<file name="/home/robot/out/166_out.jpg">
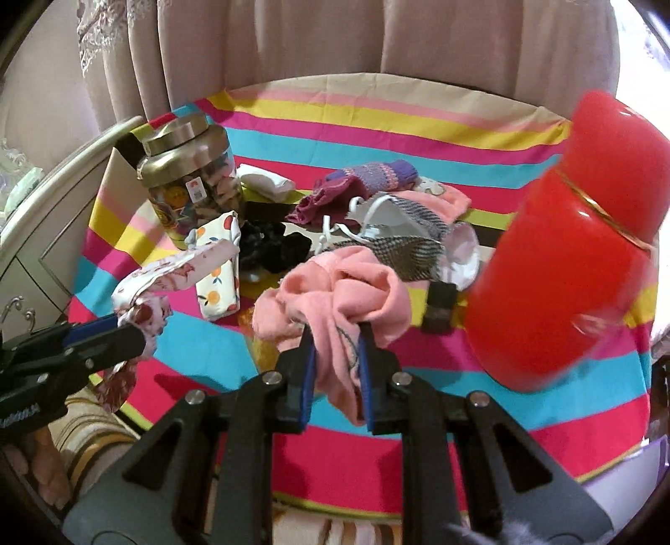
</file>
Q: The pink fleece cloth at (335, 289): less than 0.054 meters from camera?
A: No.
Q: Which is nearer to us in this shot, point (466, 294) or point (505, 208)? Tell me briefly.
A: Point (466, 294) is closest.
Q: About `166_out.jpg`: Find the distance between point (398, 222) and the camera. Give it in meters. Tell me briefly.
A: Close to 0.225 meters.
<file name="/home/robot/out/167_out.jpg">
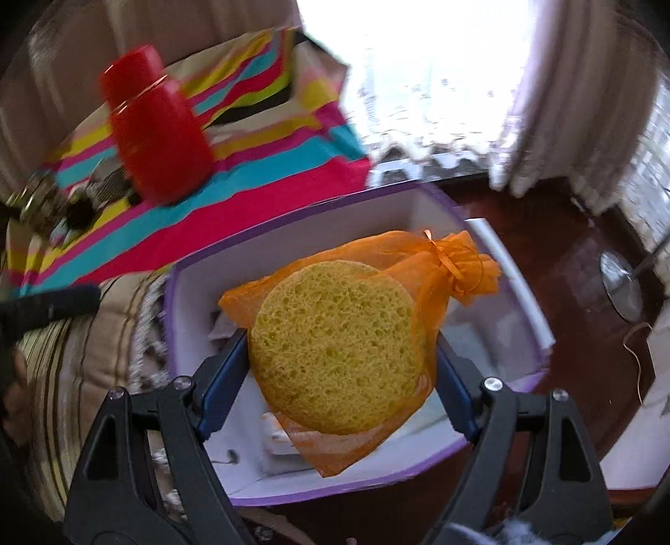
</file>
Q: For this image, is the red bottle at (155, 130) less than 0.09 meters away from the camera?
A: No.
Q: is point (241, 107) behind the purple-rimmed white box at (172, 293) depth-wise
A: Yes.
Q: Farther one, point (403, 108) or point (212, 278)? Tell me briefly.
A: The farther one is point (403, 108).
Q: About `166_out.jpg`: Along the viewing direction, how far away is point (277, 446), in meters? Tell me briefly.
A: About 0.162 meters from the camera.
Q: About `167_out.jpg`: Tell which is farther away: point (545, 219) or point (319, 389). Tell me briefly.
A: Point (545, 219), I'd say.
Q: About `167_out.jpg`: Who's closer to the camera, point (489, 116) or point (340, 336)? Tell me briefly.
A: Pretty sure it's point (340, 336).
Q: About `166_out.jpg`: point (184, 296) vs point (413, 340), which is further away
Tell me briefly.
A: It's point (184, 296).
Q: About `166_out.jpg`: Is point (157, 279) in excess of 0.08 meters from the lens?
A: Yes.
